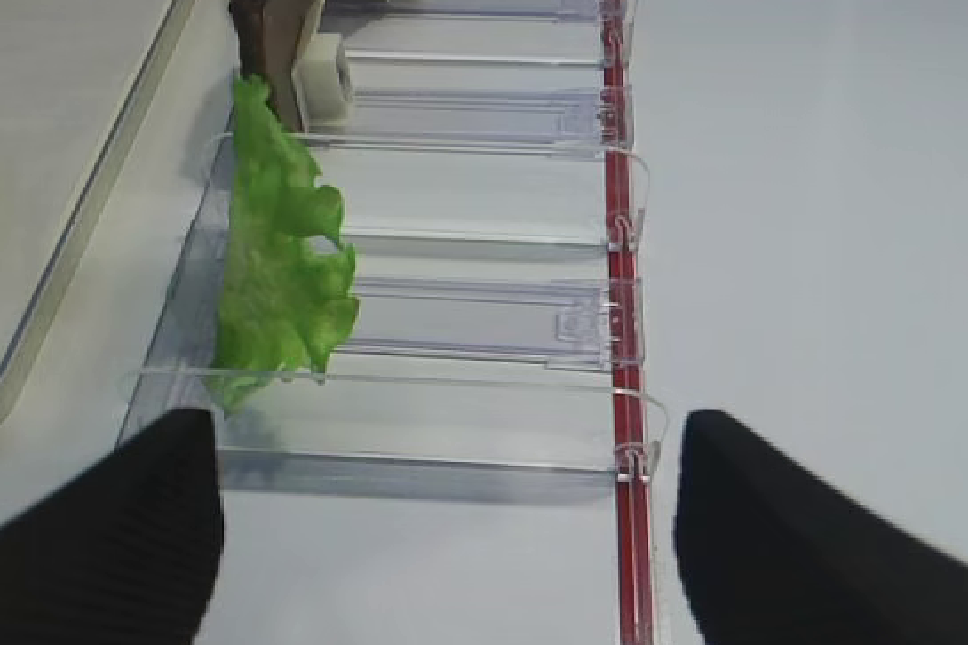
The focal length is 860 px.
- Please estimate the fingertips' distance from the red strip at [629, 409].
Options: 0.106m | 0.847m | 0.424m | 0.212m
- 0.212m
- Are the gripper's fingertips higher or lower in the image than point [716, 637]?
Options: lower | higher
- higher
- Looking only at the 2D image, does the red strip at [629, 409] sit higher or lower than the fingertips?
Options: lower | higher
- higher
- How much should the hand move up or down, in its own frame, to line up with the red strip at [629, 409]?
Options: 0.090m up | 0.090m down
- 0.090m down
